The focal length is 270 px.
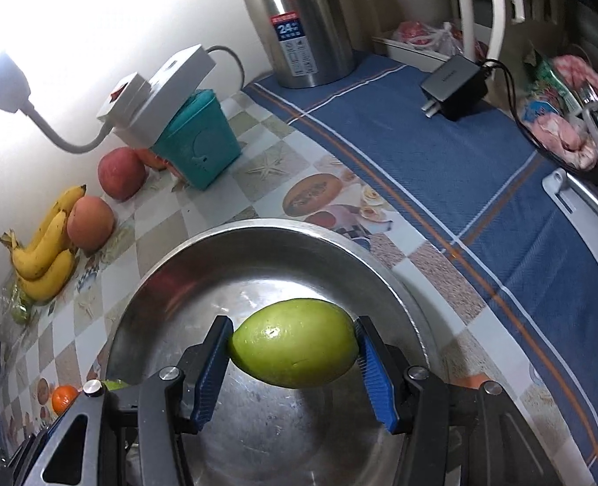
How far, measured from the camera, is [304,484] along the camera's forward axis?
11.3cm

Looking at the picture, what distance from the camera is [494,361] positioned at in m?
0.118

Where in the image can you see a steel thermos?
(296, 17)

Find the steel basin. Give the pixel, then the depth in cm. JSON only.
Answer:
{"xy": [151, 285], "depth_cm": 18.8}

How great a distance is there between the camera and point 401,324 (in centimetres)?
12.8

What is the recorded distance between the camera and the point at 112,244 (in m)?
0.284

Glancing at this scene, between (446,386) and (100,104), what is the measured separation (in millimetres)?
494

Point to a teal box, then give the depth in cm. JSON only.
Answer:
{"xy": [197, 144], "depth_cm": 23.9}

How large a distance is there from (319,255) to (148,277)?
0.440 feet

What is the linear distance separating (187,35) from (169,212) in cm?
29.8

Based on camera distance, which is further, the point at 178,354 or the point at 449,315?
the point at 178,354

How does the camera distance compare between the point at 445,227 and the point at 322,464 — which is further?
the point at 445,227

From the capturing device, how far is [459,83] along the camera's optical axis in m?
0.196

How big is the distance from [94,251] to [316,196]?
12.30 inches

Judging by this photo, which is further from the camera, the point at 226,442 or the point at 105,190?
the point at 105,190

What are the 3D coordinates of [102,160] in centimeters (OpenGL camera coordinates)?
(-28.1, 12.3, -29.9)

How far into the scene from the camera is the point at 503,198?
0.169m

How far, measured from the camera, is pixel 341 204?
0.210 m

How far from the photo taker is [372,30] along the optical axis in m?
0.373

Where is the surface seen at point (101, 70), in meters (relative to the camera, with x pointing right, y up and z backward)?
(-0.296, 0.269, -0.262)
